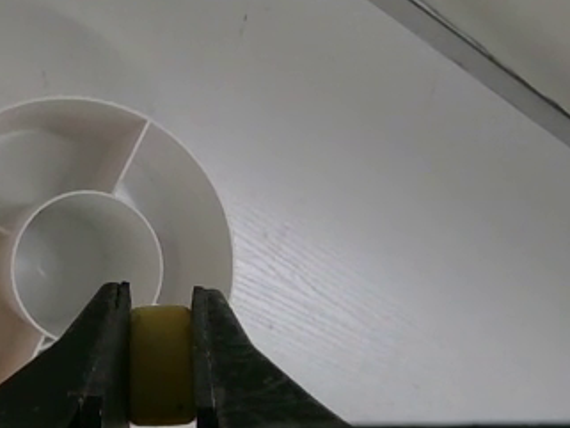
The camera is separated from point (15, 221) by 27.3cm.
The depth of point (240, 0) is 44.0cm.
In camera coordinates, point (496, 206) has a depth of 52.9cm.
Measured from the camera, point (86, 105) is 30.4cm away.
The z-distance from the camera to point (435, 107) is 50.7cm.
Point (547, 158) appears at a camera distance of 55.4cm.
The actual distance between point (496, 206) and point (144, 157) is close to 29.5cm.
The depth of point (144, 157) is 33.4cm.
